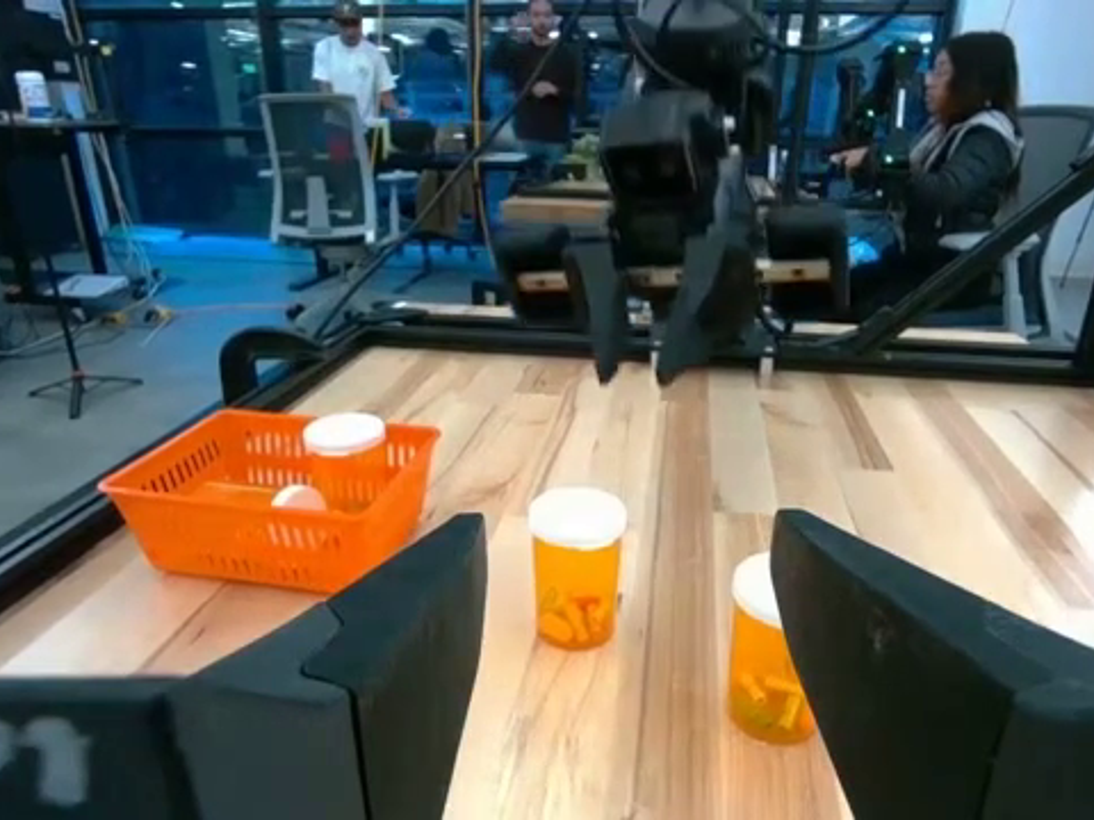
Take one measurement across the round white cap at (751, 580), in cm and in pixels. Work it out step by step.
Actual span: about 2.5 cm
Edges: (748, 559), (759, 620)
Apparent span = sqrt((759 - 748)^2 + (620 - 559)^2) = 62 px
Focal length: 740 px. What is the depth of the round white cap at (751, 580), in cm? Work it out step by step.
Depth = focal length * actual span / apparent span = 740 * 2.5 / 62 = 29.8 cm
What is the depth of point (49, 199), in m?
3.472
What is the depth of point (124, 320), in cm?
370.0
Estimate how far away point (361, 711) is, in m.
0.061
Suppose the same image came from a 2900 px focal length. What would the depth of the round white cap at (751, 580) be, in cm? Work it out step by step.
Depth = focal length * actual span / apparent span = 2900 * 2.5 / 62 = 116.9 cm
